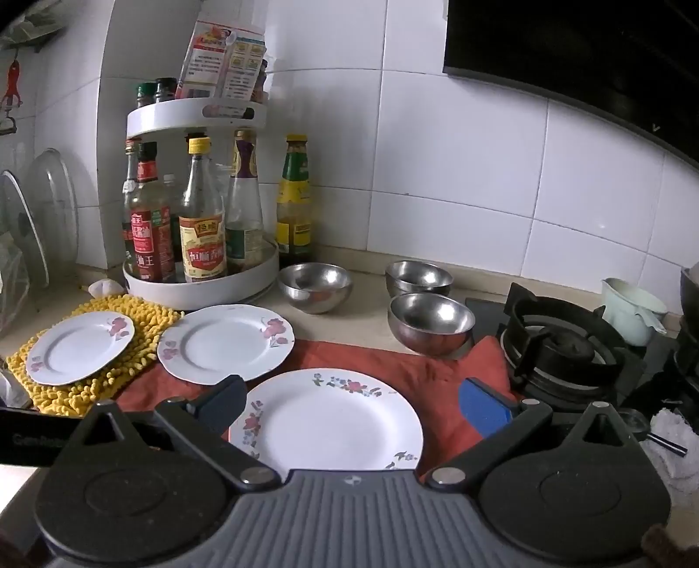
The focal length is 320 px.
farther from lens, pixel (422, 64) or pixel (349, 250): pixel (349, 250)
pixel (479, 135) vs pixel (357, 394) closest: pixel (357, 394)
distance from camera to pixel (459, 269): 61.3 cm
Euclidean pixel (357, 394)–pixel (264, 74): 49.1 cm
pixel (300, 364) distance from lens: 36.9 cm
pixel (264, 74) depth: 42.0 cm
